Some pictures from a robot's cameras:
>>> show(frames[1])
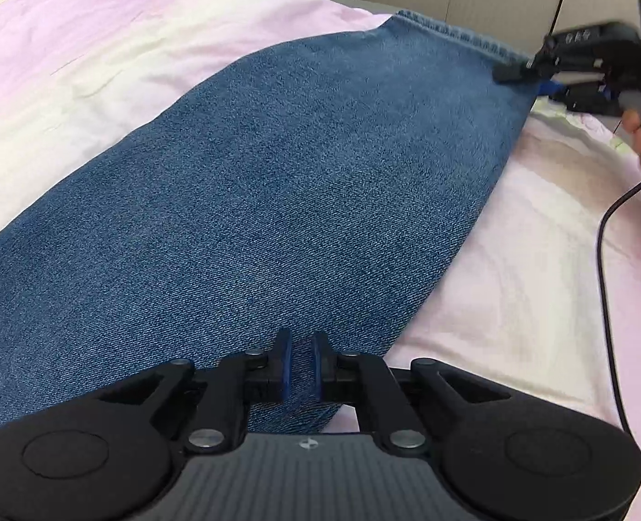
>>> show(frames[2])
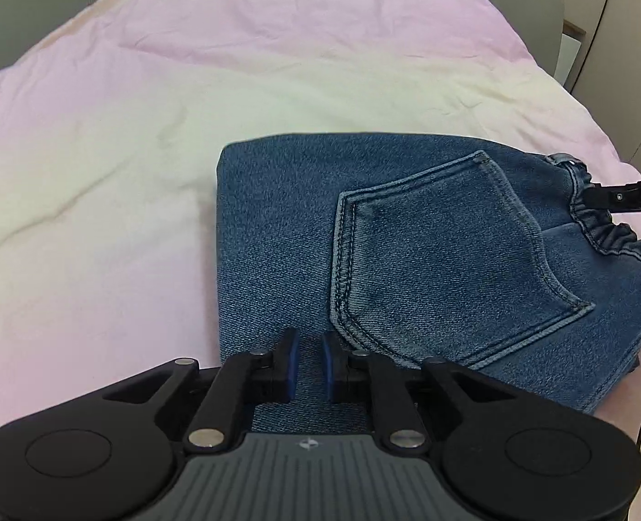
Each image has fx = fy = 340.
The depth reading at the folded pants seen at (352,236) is 16.6 cm.
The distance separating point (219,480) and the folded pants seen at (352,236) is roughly 13.3 cm.
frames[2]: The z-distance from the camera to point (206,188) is 23.2 cm.
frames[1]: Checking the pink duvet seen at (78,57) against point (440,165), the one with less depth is point (440,165).
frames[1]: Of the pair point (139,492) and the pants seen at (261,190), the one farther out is the pants seen at (261,190).
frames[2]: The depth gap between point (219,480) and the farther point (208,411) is 2.0 cm.
